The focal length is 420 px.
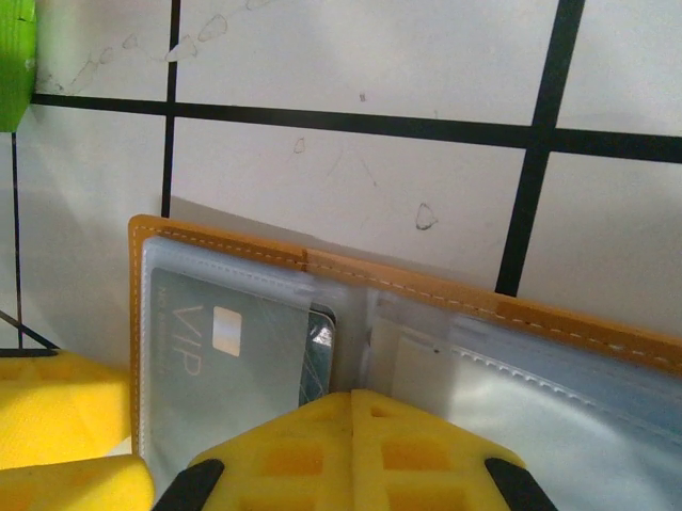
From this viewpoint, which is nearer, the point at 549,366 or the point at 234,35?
the point at 549,366

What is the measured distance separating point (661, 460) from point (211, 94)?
0.123 metres

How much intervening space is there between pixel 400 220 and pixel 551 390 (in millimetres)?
42

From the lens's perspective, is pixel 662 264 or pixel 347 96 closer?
pixel 662 264

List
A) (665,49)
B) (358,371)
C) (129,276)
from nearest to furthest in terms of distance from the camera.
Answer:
(665,49) → (358,371) → (129,276)

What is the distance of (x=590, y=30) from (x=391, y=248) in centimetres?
5.1

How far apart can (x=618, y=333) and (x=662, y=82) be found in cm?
3.9

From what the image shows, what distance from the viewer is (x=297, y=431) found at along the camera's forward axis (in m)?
0.072

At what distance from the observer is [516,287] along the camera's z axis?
7.8cm

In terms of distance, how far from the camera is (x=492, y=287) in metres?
0.080

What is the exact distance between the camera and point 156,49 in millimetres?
122

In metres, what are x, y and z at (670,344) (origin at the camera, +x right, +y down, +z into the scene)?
(0.051, 0.014, 0.065)

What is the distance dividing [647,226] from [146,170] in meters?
0.128

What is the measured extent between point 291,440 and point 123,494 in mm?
57

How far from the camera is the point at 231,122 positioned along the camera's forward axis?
0.361 feet

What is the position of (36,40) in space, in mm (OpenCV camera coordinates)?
(-112, -79, 155)

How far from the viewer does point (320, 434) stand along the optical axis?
71 mm

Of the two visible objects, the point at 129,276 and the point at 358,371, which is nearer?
the point at 358,371

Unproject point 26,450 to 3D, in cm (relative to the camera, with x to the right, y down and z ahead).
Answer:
(-9.4, 5.8, 12.4)

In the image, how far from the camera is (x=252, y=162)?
108 millimetres

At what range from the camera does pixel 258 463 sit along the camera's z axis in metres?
0.066

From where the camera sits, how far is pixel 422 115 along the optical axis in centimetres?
8.4

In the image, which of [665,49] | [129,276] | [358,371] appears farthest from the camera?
[129,276]
